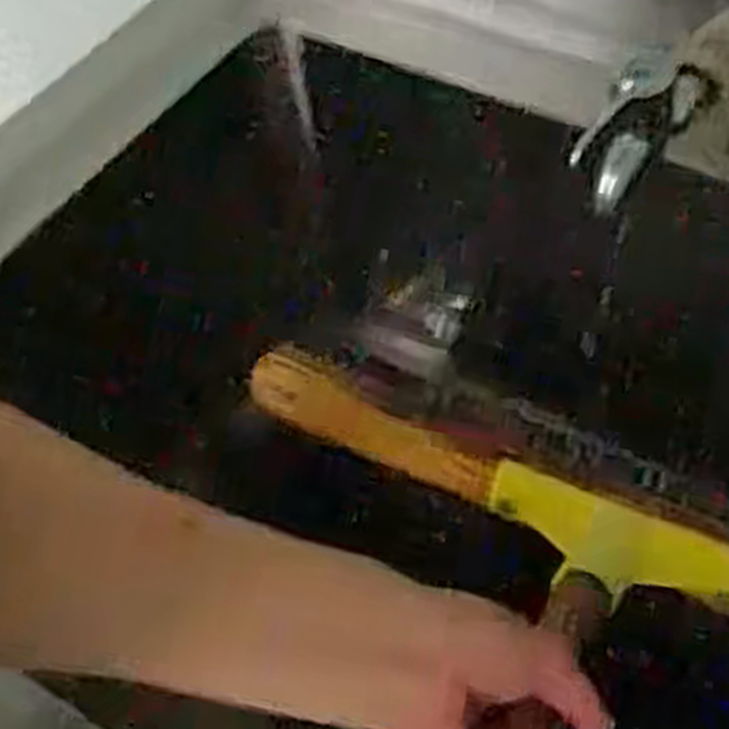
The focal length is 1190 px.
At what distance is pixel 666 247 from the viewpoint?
66.8 centimetres

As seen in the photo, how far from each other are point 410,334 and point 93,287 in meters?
0.192

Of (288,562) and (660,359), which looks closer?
(288,562)

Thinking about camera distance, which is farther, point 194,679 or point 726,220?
point 726,220

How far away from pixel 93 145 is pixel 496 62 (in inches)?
11.46

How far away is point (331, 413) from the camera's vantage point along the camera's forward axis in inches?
27.98

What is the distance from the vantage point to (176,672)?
0.429m

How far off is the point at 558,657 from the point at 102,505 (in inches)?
7.85

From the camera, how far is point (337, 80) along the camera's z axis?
0.736 metres

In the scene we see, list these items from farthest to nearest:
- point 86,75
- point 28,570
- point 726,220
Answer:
point 86,75, point 726,220, point 28,570

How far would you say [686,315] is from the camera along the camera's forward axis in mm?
669

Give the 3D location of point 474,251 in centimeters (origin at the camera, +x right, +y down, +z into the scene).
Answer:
(6.6, -6.8, 70.9)

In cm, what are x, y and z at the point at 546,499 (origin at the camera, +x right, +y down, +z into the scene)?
(9.8, 7.2, 64.4)

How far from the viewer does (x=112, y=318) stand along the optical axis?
0.721 meters

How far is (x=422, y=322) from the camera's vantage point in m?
0.714

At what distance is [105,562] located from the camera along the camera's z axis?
1.392ft

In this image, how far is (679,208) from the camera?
661 millimetres

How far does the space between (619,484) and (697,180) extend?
175 mm

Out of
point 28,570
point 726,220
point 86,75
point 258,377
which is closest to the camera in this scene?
point 28,570

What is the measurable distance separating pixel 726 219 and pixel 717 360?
3.15 inches

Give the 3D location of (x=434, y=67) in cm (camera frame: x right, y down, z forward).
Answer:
(4.3, -18.5, 73.0)

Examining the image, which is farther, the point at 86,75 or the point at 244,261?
the point at 86,75

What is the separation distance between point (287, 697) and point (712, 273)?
0.357 m
